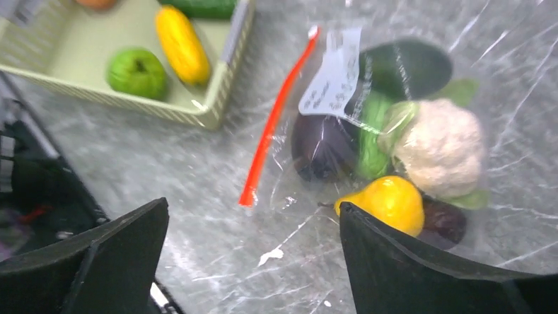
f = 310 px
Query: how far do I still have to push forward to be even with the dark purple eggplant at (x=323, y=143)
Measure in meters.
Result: About 0.134 meters.
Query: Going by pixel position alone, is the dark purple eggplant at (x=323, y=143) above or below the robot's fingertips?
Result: Above.
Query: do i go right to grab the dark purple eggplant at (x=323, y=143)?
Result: Yes.
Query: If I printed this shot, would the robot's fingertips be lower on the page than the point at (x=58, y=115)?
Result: Yes.
